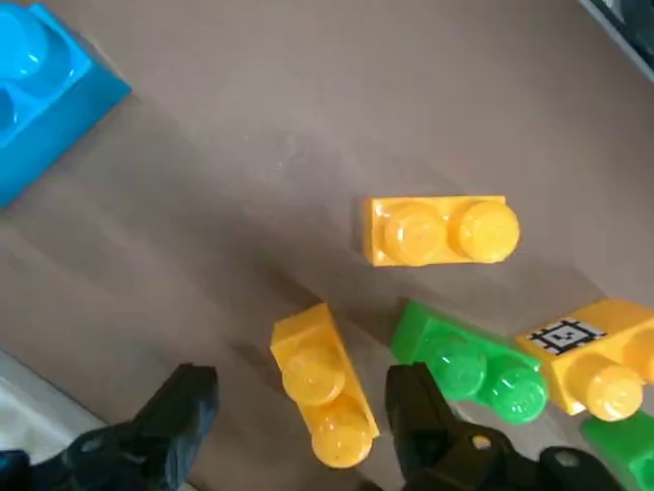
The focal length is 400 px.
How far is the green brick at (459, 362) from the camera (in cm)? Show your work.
Actual size ≈ 7.5 cm
Edge pixels: (396, 334), (545, 400)
Apparent size = √((545 − 396)² + (400 − 334)²) = 163 px
Distance = focal length × actual size / apparent size = 400 × 7.5 / 163 = 18.4 cm
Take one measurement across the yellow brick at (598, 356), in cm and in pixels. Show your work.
Actual size ≈ 6.2 cm
Edge pixels: (578, 310), (625, 417)
Apparent size = √((625 − 578)² + (417 − 310)²) = 117 px
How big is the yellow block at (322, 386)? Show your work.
Actual size ≈ 7.5 cm
Edge pixels: (293, 316), (355, 464)
Apparent size = √((355 − 293)² + (464 − 316)²) = 160 px
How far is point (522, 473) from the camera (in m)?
0.09
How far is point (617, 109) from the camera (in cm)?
21.8
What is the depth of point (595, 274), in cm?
22.7
